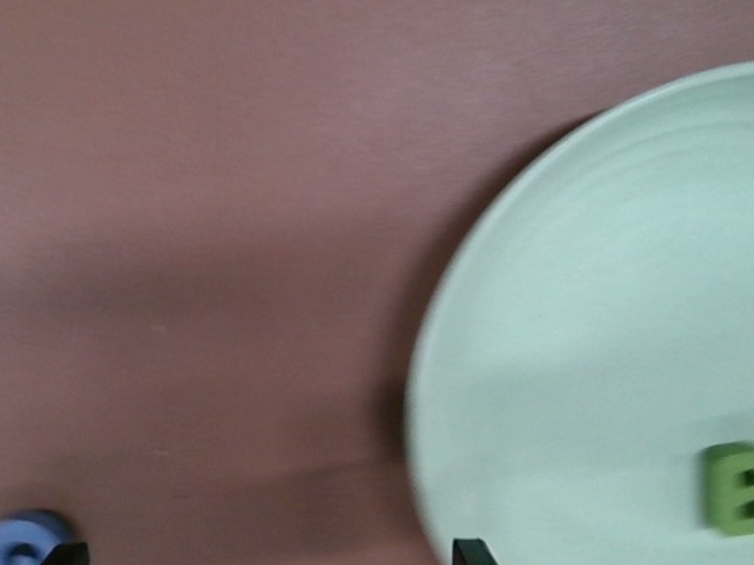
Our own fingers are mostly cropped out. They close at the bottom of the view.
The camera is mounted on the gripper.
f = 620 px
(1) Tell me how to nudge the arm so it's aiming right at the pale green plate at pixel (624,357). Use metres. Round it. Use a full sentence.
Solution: Relative to where the gripper currently aims, the pale green plate at pixel (624,357) lies 0.11 metres right and 0.05 metres up.
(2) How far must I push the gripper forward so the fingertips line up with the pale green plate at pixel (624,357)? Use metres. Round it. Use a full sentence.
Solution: The approach depth from the fingertips to the pale green plate at pixel (624,357) is about 0.04 metres.
